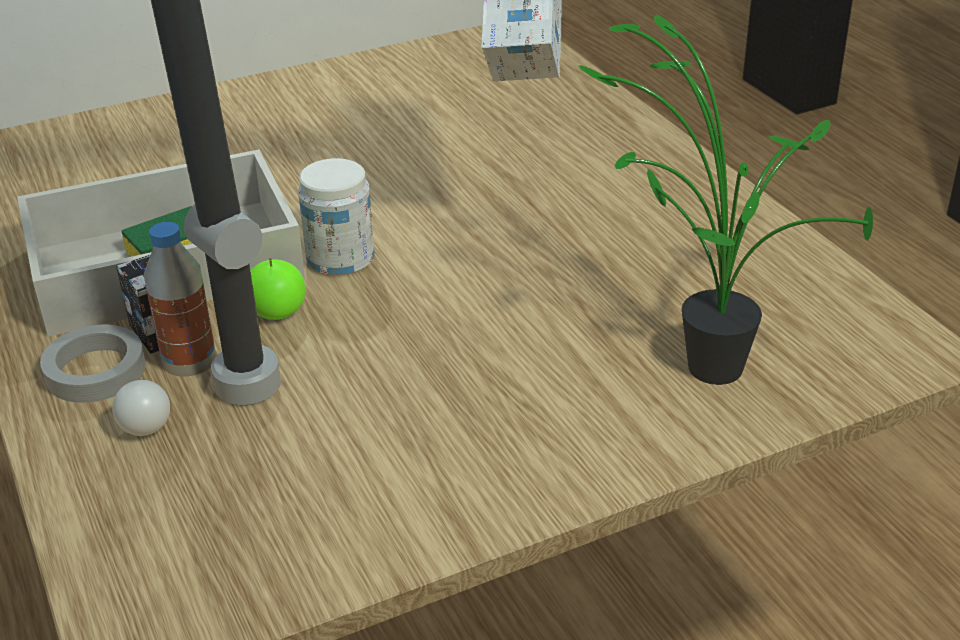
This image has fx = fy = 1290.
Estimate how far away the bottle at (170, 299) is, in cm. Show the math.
Actual span ≈ 5.6 cm
Opposite edges: (150, 304), (204, 293)
Apparent span = √((204 - 150)² + (304 - 293)²) = 55 px
Depth = focal length × actual span / apparent span = 1290 × 5.6 / 55 = 131.3 cm
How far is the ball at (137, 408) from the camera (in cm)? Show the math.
Actual span ≈ 5.4 cm
Opposite edges: (113, 408), (169, 408)
Apparent span = 169 - 113 = 56 px
Depth = focal length × actual span / apparent span = 1290 × 5.4 / 56 = 124.4 cm
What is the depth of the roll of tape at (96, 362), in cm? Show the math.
Actual span ≈ 10.4 cm
Opposite edges: (43, 376), (142, 351)
Apparent span = √((142 - 43)² + (376 - 351)²) = 102 px
Depth = focal length × actual span / apparent span = 1290 × 10.4 / 102 = 131.5 cm
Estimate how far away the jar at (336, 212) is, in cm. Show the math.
Actual span ≈ 13.6 cm
Opposite edges: (330, 159), (343, 274)
Apparent span = √((343 - 330)² + (274 - 159)²) = 116 px
Depth = focal length × actual span / apparent span = 1290 × 13.6 / 116 = 151.2 cm
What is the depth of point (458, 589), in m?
1.168
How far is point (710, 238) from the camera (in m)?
1.257
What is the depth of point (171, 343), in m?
1.366
